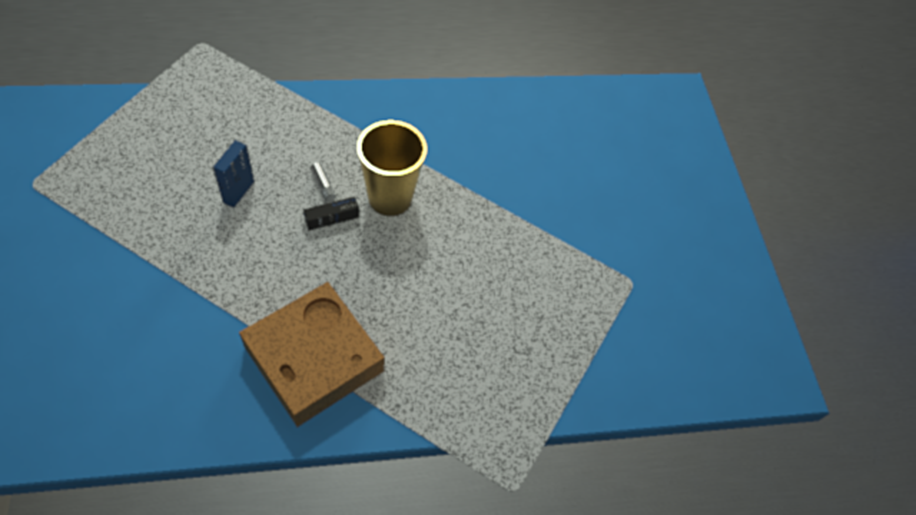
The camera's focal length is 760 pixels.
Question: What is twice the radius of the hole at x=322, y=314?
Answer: 3.9 cm.

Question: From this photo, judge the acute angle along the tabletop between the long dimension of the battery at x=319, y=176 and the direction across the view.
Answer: 64°.

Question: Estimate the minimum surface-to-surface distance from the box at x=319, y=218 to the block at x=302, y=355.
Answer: 9.0 cm.

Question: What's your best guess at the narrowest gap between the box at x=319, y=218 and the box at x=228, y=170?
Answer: 7.8 cm.

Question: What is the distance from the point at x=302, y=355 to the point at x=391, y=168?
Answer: 26.1 cm.

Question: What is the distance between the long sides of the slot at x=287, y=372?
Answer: 1.1 cm.

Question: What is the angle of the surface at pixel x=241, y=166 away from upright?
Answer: 1°.

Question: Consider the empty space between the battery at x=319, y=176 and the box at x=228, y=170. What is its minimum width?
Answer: 6.6 cm.

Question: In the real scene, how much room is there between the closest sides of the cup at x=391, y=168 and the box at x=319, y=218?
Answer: 1.4 cm.

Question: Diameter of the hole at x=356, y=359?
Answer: 1.1 cm.

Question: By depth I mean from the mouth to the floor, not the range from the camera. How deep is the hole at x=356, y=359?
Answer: 0.5 cm.

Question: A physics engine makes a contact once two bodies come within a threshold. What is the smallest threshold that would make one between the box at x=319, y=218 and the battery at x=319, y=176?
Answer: 1.4 cm.

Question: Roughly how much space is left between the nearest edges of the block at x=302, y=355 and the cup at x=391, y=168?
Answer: 11.8 cm.

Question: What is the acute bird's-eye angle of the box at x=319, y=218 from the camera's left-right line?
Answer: 21°.

